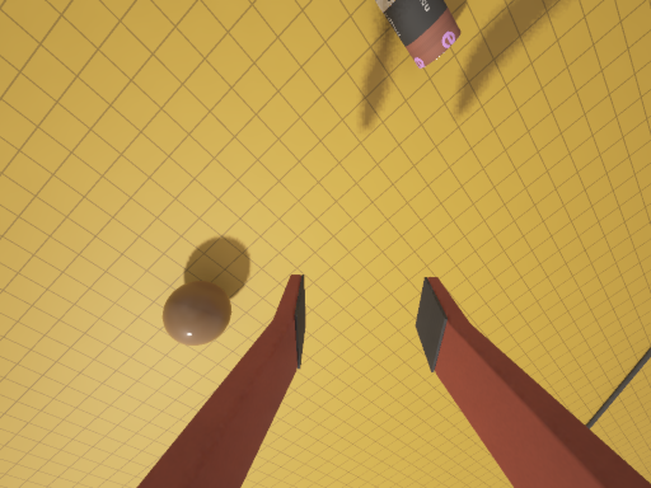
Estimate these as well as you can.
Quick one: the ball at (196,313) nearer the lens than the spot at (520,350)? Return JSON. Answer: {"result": true}
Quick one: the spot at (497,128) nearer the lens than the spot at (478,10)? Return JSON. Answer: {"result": false}
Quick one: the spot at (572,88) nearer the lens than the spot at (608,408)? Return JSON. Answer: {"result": true}
